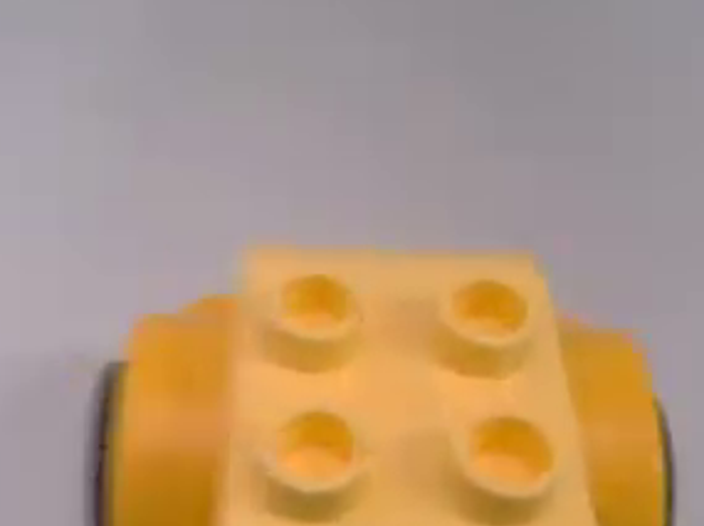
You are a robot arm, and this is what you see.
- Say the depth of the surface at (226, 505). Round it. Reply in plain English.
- I'd estimate 0.08 m.
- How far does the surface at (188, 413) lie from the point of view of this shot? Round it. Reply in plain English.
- About 0.10 m from the camera.
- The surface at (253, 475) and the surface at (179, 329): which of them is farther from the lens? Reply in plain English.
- The surface at (179, 329) is further.
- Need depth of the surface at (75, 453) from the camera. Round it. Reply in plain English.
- Around 0.13 m.
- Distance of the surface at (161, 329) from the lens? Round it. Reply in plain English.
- I'd say 0.10 m.
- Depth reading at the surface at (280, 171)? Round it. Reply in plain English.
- I'd say 0.17 m.
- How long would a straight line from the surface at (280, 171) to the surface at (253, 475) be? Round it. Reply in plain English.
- I get 0.10 m.
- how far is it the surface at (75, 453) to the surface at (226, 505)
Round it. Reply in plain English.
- approx 0.06 m
